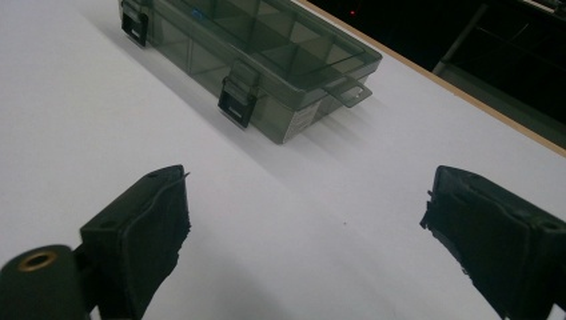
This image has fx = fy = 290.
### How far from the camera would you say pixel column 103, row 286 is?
62 millimeters

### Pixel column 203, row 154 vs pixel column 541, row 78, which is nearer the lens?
pixel column 203, row 154

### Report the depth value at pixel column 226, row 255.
136 millimeters

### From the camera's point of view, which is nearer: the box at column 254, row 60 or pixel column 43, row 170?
pixel column 43, row 170

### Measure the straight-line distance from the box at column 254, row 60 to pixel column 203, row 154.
66 millimeters

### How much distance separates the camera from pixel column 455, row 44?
1366 millimeters

